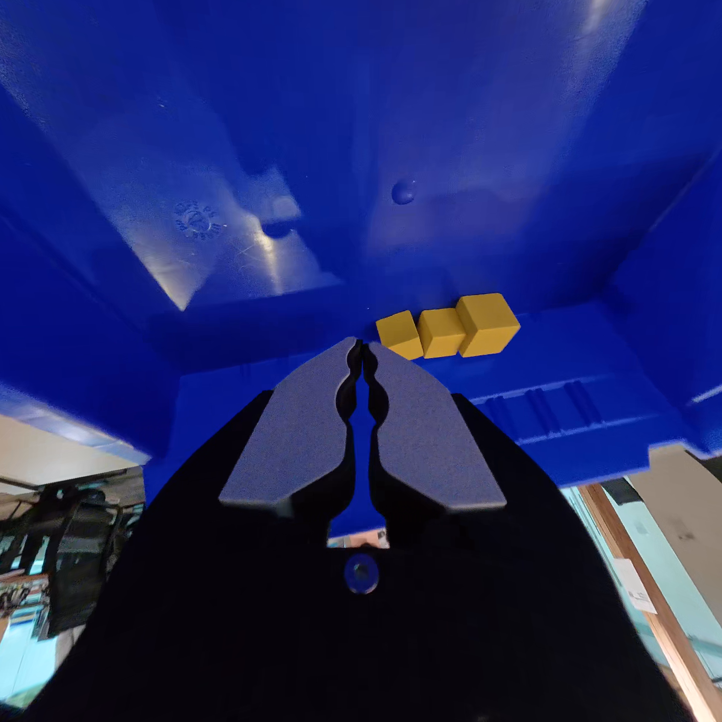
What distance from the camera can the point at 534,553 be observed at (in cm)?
5.7

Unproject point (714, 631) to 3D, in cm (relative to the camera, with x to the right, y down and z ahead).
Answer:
(485.2, 371.6, 416.0)

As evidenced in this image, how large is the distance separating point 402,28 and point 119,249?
11.4cm

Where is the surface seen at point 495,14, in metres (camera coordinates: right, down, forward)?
(0.035, -0.090, 0.079)

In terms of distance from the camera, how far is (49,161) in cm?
8.7

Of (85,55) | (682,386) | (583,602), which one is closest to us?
(583,602)

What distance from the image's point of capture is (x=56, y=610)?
1704 mm

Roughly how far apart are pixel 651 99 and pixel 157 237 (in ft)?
0.584

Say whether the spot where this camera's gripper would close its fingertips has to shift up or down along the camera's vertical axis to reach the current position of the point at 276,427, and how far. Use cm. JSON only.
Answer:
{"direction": "down", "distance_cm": 2.6}

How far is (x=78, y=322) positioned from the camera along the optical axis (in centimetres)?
11.7

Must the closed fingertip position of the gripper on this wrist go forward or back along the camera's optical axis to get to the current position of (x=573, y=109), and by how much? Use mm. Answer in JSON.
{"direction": "back", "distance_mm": 44}

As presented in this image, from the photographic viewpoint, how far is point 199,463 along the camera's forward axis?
73 mm

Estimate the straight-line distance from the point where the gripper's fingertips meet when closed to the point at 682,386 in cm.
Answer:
16.7

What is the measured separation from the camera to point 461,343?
171mm

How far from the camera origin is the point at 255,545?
0.190 feet

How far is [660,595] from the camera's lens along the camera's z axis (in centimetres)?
288.1

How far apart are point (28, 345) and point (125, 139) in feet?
0.238

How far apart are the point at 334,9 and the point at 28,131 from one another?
86mm

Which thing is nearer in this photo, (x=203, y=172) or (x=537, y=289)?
(x=203, y=172)

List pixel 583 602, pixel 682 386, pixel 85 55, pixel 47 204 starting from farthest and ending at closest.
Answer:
1. pixel 682 386
2. pixel 47 204
3. pixel 85 55
4. pixel 583 602

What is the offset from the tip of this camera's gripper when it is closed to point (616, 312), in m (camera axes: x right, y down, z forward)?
(0.153, -0.022, 0.038)

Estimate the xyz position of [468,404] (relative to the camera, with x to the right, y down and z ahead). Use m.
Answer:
(0.033, 0.013, 0.092)

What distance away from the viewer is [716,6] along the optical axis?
85mm

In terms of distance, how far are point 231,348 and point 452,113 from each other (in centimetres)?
14.5

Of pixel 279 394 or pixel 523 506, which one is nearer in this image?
pixel 523 506

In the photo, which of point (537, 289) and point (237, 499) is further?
point (537, 289)
